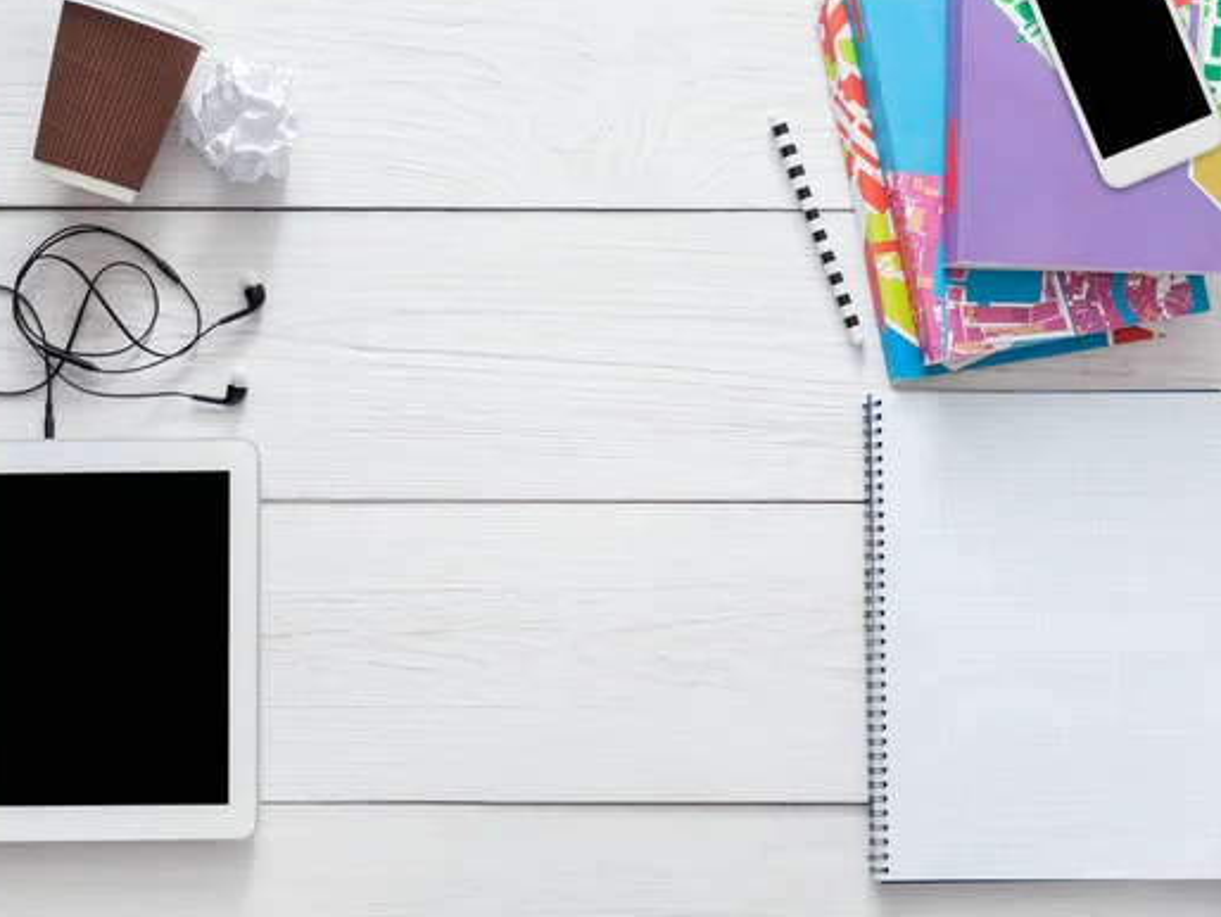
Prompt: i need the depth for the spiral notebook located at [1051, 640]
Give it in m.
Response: approximately 1.38 m

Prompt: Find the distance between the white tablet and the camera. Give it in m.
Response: approximately 1.35 m

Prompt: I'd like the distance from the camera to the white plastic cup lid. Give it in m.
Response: approximately 1.29 m

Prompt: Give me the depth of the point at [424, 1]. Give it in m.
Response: approximately 1.38 m

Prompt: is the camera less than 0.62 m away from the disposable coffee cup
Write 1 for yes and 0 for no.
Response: 0

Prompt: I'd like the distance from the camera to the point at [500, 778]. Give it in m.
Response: approximately 1.38 m

